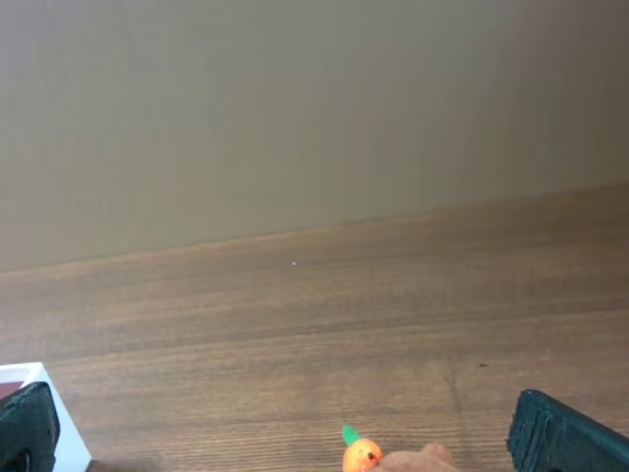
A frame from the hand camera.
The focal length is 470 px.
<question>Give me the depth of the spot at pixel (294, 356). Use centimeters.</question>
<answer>about 40.2cm</answer>
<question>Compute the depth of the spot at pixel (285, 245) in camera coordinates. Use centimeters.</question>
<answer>about 60.3cm</answer>
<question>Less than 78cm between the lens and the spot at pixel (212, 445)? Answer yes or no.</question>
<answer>yes</answer>
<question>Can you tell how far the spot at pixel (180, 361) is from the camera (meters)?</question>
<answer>about 0.418m</answer>
